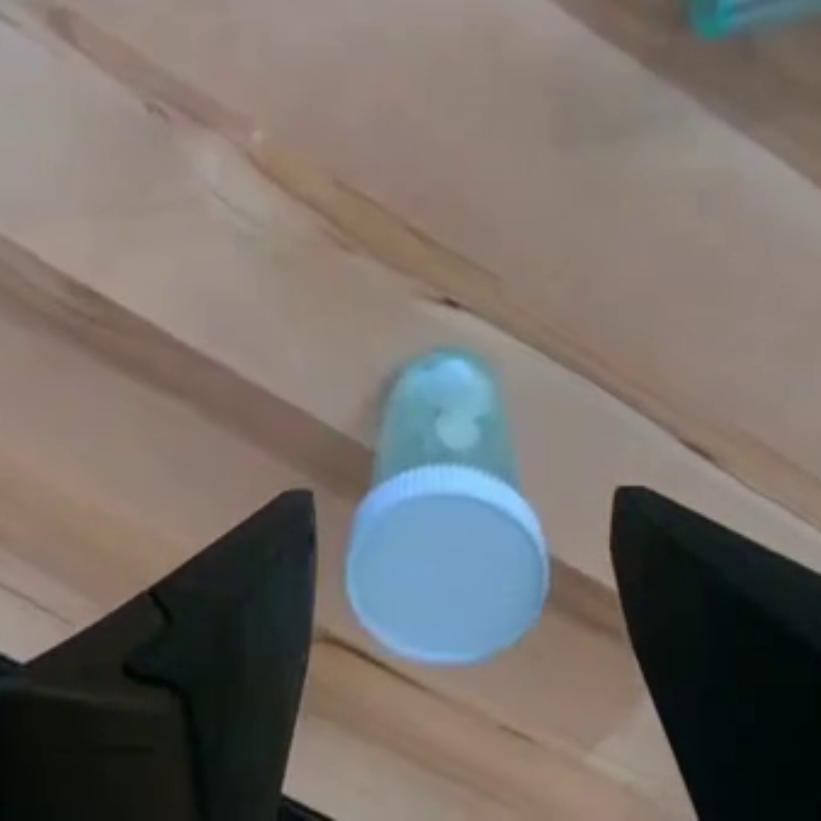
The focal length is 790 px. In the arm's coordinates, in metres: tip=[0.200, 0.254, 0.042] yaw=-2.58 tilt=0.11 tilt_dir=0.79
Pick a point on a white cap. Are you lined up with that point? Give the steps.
White cap: pixel (448, 552)
Spot straight below the gripper: (477, 517)
Error right in the image ≈ -0.004 m
Error up in the image ≈ 0.001 m
Image right, in the arm's axes = (cos(yaw), sin(yaw)) = (cos(-2.58), sin(-2.58)) = (-0.846, -0.533)
Image up, in the arm's axes = (-sin(yaw), cos(yaw)) = (0.533, -0.846)
Move = error right × image right + error up × image up = -0.004 × (-0.846, -0.533) + 0.001 × (0.533, -0.846) = (0.004, 0.001) m
New position = tip + move = (0.200, 0.254) + (0.004, 0.001) = (0.204, 0.255) m
Distance to move = √(0.004² + 0.001²) = 0.004 m
Lined up (within 0.02 m)? 0.004 < 0.02, so yes
